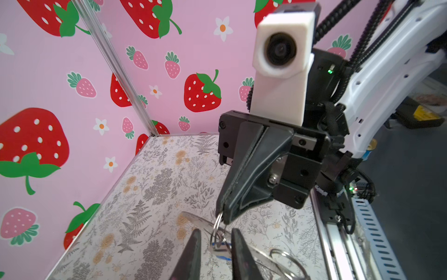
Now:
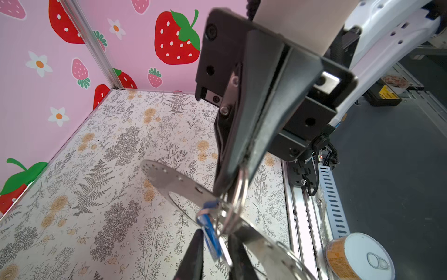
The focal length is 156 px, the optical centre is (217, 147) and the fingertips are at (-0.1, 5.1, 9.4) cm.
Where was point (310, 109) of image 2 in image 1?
[301, 163]
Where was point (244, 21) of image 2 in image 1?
[240, 117]
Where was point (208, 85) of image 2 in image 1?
[227, 154]
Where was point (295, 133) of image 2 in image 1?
[295, 183]
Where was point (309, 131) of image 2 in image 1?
[307, 180]
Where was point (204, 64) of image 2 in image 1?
[222, 141]
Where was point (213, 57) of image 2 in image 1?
[226, 137]
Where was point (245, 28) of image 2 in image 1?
[240, 121]
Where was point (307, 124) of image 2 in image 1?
[302, 174]
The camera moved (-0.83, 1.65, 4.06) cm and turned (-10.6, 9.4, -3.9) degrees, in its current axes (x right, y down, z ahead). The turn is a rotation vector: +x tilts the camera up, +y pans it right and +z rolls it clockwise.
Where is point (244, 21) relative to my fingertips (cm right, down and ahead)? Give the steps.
Match in image 1: (240, 117)
Lens distortion: small, but non-square pixels can throw off triangulation
Depth by eye ≈ 8.7 cm
Right of the camera ≈ 1.5 cm
Down from the camera ≈ -6.5 cm
From the fingertips = (right, down, depth) - fingertips = (1.5, -6.5, 8.7) - (-0.1, 5.1, 9.4) = (1.6, -11.6, -0.7) cm
Is that point where the fingertips would close? no
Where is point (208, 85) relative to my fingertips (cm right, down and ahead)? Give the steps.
Match in image 1: (227, 154)
Lens distortion: small, but non-square pixels can throw off triangulation
Depth by eye ≈ 12.2 cm
Right of the camera ≈ -0.6 cm
Down from the camera ≈ -4.5 cm
From the fingertips = (right, down, depth) - fingertips = (-0.6, -4.5, 12.2) - (-0.1, 5.1, 9.4) = (-0.5, -9.6, 2.8) cm
Is that point where the fingertips would close? no
